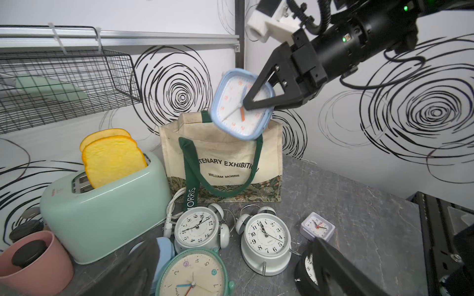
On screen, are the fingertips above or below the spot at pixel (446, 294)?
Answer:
above
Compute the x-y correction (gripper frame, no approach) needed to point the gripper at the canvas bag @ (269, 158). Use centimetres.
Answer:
right by 8.8 and down by 12.5
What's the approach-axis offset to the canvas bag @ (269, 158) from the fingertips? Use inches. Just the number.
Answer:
12.2
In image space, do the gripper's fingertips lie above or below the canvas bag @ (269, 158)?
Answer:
below
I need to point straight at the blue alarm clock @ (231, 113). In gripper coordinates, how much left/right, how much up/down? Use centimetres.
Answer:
left by 0.6 and up by 2.5
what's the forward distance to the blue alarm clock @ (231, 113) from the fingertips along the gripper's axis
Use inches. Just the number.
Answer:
6.7
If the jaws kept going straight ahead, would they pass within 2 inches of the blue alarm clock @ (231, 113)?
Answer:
yes
